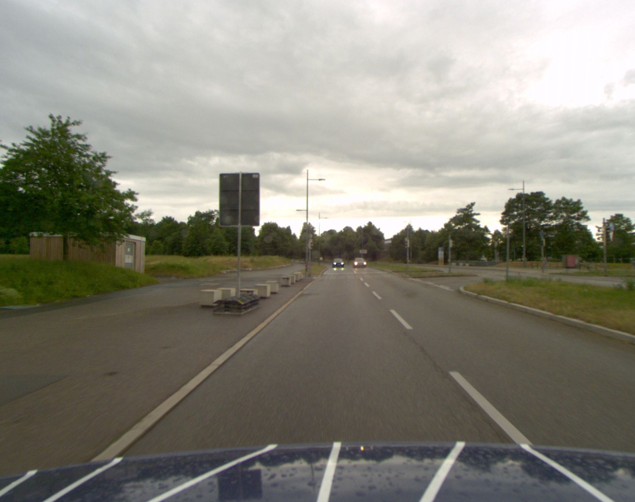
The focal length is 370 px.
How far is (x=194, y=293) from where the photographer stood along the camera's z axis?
55.2ft

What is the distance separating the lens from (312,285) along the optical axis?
72.0 ft

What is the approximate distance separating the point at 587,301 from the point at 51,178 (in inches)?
821

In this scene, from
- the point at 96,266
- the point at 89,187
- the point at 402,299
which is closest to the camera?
the point at 402,299

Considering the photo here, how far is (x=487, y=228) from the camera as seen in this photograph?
211 feet

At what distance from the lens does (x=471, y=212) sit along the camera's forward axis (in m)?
65.2

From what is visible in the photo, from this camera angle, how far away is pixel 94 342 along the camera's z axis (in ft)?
24.4

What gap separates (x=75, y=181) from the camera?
16.3m

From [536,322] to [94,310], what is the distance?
41.2ft

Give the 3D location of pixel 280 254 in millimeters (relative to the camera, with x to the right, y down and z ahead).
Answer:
(-6732, 665, 70697)

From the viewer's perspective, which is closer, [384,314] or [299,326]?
[299,326]

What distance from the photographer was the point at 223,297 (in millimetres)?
12203

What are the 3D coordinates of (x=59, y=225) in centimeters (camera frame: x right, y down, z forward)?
(-1070, -103, 1595)

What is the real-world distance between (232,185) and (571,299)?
37.4 ft

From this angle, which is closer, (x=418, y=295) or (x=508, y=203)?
(x=418, y=295)

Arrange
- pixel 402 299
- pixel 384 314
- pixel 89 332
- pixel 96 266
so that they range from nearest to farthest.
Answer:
pixel 89 332 → pixel 384 314 → pixel 402 299 → pixel 96 266

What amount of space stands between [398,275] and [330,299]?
63.4 ft

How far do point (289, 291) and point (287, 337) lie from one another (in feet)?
33.5

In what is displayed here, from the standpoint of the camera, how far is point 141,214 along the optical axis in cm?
1758

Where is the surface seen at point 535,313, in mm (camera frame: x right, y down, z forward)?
(5873, 1673, 9410)

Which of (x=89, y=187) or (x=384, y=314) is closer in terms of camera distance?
(x=384, y=314)

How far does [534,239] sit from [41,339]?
73638 mm

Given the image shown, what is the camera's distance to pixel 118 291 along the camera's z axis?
55.7 feet
